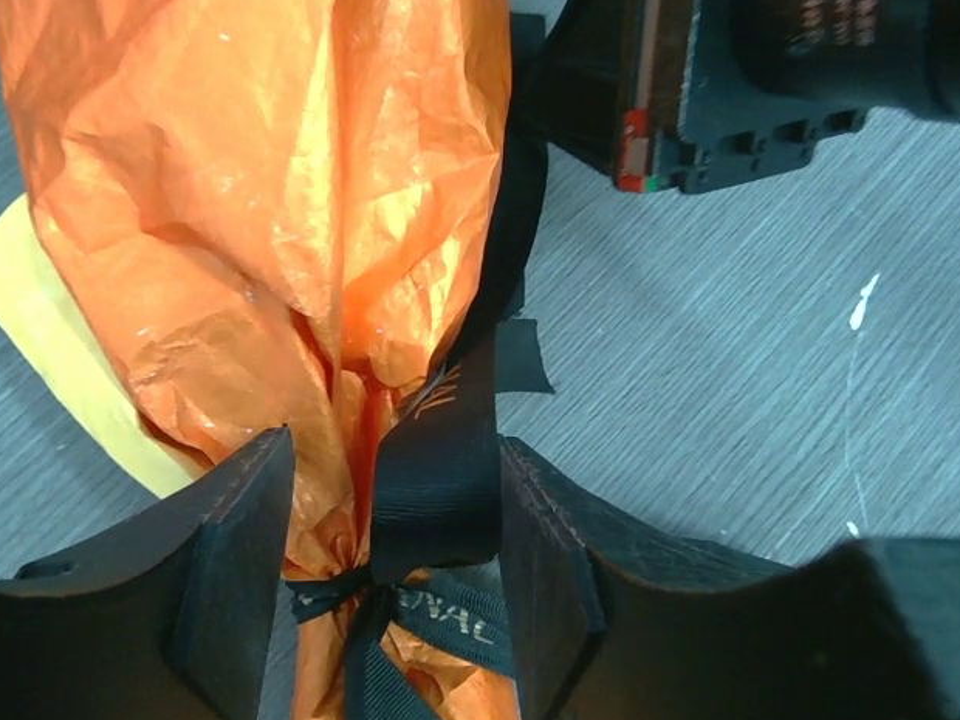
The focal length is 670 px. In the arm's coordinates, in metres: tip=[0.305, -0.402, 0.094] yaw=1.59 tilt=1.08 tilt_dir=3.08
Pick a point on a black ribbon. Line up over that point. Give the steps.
Black ribbon: pixel (435, 521)
Where the gripper would land: (386, 449)
Offset right in the image ≈ 0.007 m
Offset up in the image ≈ -0.015 m
Image right, in the arm's axes = (cos(yaw), sin(yaw)) = (cos(1.59), sin(1.59)) = (-0.019, 1.000)
Image up, in the arm's axes = (-sin(yaw), cos(yaw)) = (-1.000, -0.019)
Move = offset right * image right + offset up * image up = 0.007 * (-0.019, 1.000) + (-0.015) * (-1.000, -0.019) = (0.015, 0.007) m
Goal = tip + move = (0.305, -0.402) + (0.015, 0.007) = (0.320, -0.395) m
Distance to move = sqrt(0.015^2 + 0.007^2) = 0.017 m
Lined up already (within 0.02 m)? 0.017 < 0.02, so yes
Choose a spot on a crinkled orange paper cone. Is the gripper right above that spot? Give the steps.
Crinkled orange paper cone: pixel (257, 133)
Where the gripper would land: (386, 449)
Offset right in the image ≈ -0.029 m
Offset up in the image ≈ 0.055 m
Image right, in the arm's axes = (cos(yaw), sin(yaw)) = (cos(1.59), sin(1.59)) = (-0.019, 1.000)
Image up, in the arm's axes = (-sin(yaw), cos(yaw)) = (-1.000, -0.019)
Move = offset right * image right + offset up * image up = -0.029 * (-0.019, 1.000) + 0.055 * (-1.000, -0.019) = (-0.054, -0.030) m
Goal = tip + move = (0.305, -0.402) + (-0.054, -0.030) = (0.251, -0.432) m
Distance to move = sqrt((-0.054)^2 + (-0.030)^2) = 0.062 m
Lined up (within 0.02 m)? 0.062 >= 0.02, so no
